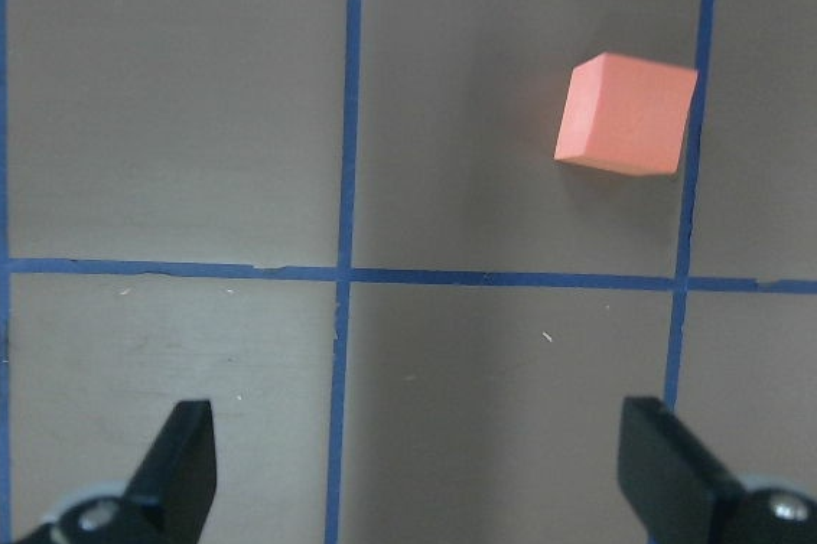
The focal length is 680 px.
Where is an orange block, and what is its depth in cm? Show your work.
Position in the image: (625, 113)
Edge pixels: (566, 103), (685, 126)
Size in the image = √((685 − 566)² + (126 − 103)²) = 121 px
True size ≈ 7.7 cm
Depth = focal length × true size ÷ size in the image = 680 × 7.7 ÷ 121 = 43.3 cm
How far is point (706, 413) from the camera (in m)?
0.491
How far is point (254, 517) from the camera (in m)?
0.494
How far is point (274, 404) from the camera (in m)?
0.485
